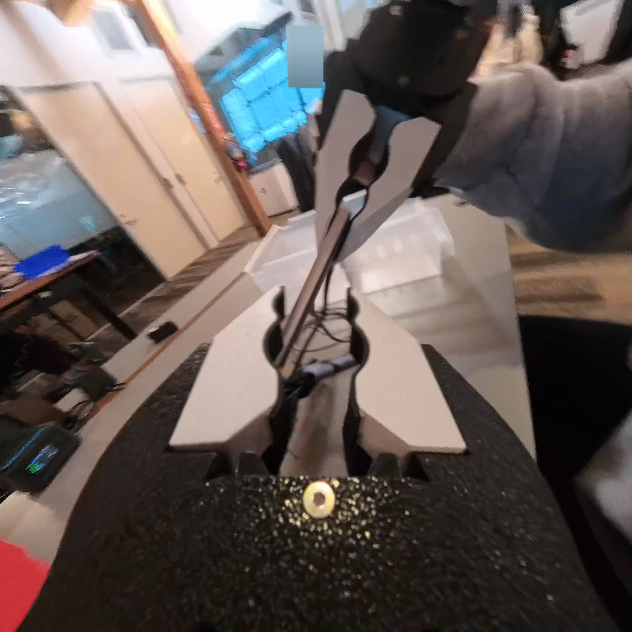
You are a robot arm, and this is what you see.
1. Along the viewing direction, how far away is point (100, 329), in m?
3.40 m
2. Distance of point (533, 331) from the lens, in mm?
390 mm
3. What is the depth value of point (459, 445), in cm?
6 cm
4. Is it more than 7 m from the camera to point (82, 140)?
no
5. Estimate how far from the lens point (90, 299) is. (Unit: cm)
173 cm
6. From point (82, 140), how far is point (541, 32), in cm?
480 cm
